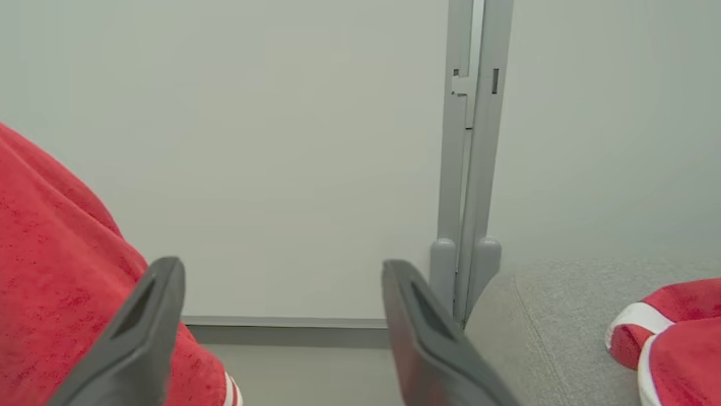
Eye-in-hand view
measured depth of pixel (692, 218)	829 mm
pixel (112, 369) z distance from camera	74 mm
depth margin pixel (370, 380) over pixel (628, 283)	375 mm
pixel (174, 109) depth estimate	760 mm
